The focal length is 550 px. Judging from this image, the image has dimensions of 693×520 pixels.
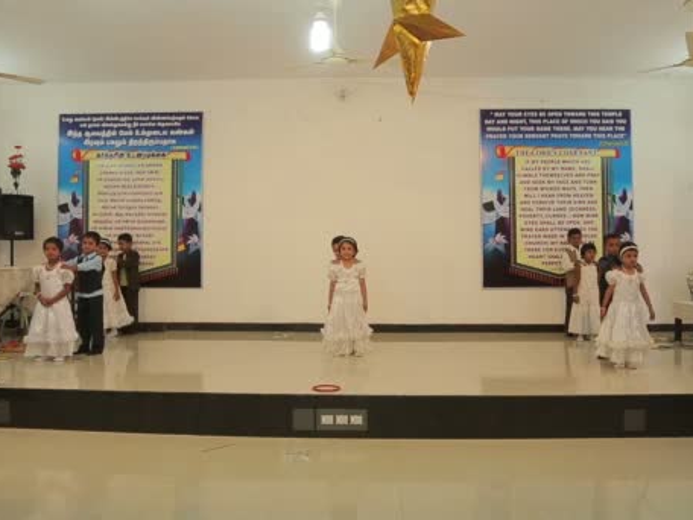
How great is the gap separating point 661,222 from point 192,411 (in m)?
6.93

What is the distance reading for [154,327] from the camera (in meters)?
8.04

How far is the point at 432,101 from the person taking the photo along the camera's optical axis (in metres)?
7.86

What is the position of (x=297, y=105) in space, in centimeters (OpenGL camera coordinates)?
(-70, 221, -795)

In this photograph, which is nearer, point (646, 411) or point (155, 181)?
point (646, 411)

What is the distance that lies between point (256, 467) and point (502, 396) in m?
1.79

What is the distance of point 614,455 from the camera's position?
3574mm

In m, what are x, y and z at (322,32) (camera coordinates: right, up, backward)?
(-0.19, 1.84, -4.50)

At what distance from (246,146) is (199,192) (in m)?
0.94

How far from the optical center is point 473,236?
781 cm

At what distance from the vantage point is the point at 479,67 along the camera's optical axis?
7.47 meters

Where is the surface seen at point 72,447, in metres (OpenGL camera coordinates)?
(-1.85, -1.27, -3.79)

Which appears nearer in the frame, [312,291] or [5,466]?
[5,466]

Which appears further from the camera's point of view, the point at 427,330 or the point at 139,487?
the point at 427,330

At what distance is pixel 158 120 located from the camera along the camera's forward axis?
8046mm

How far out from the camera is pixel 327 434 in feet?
12.9

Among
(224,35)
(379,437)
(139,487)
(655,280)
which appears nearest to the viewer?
(139,487)

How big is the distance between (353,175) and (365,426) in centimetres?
463

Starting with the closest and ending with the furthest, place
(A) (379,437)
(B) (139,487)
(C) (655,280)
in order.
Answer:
(B) (139,487), (A) (379,437), (C) (655,280)

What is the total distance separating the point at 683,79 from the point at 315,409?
7275 millimetres

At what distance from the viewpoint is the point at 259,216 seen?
26.2 ft

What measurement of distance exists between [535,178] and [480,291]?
1759mm

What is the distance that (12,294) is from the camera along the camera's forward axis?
6.64 m
